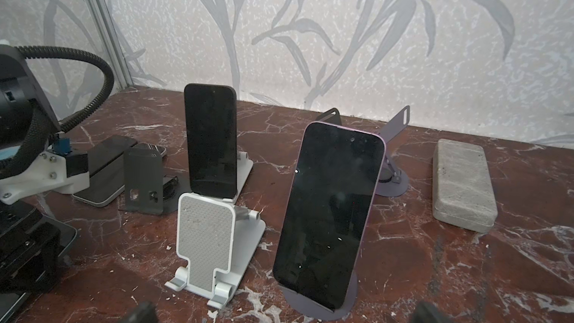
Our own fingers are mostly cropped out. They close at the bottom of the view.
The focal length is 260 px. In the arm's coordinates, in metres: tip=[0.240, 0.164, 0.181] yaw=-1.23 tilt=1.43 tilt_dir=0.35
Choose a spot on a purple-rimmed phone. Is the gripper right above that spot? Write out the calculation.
Purple-rimmed phone: pixel (327, 213)
Going straight down, the gripper lands: below the picture
Offset right in the picture ≈ 0.033 m
Offset up in the picture ≈ 0.111 m
Picture right, in the arm's axes = (cos(yaw), sin(yaw)) = (cos(-1.23), sin(-1.23)) = (0.334, -0.942)
Picture up, in the arm's axes = (-sin(yaw), cos(yaw)) = (0.942, 0.334)
Move = offset right × picture right + offset up × picture up = 0.033 × (0.334, -0.942) + 0.111 × (0.942, 0.334) = (0.116, 0.006) m
New position = tip + move = (0.240, 0.164) + (0.116, 0.006) = (0.356, 0.170) m
Length of the move = √(0.116² + 0.006²) = 0.116 m
Lined up (within 0.02 m)? 0.116 ≥ 0.02, so no
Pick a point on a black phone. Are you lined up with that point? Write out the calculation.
Black phone: pixel (210, 142)
Going straight down, the gripper lands: below the picture
Offset right in the picture ≈ -0.105 m
Offset up in the picture ≈ 0.254 m
Picture right, in the arm's axes = (cos(yaw), sin(yaw)) = (cos(-1.23), sin(-1.23)) = (0.334, -0.942)
Picture up, in the arm's axes = (-sin(yaw), cos(yaw)) = (0.942, 0.334)
Move = offset right × picture right + offset up × picture up = -0.105 × (0.334, -0.942) + 0.254 × (0.942, 0.334) = (0.204, 0.184) m
New position = tip + move = (0.240, 0.164) + (0.204, 0.184) = (0.444, 0.348) m
Length of the move = √(0.204² + 0.184²) = 0.275 m
Lined up (within 0.02 m)? 0.275 ≥ 0.02, so no
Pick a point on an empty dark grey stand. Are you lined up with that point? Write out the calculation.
Empty dark grey stand: pixel (142, 181)
Going straight down, the gripper lands: below the picture
Offset right in the picture ≈ -0.200 m
Offset up in the picture ≈ 0.224 m
Picture right, in the arm's axes = (cos(yaw), sin(yaw)) = (cos(-1.23), sin(-1.23)) = (0.334, -0.942)
Picture up, in the arm's axes = (-sin(yaw), cos(yaw)) = (0.942, 0.334)
Move = offset right × picture right + offset up × picture up = -0.200 × (0.334, -0.942) + 0.224 × (0.942, 0.334) = (0.144, 0.263) m
New position = tip + move = (0.240, 0.164) + (0.144, 0.263) = (0.384, 0.427) m
Length of the move = √(0.144² + 0.263²) = 0.300 m
Lined up (within 0.02 m)? 0.300 ≥ 0.02, so no
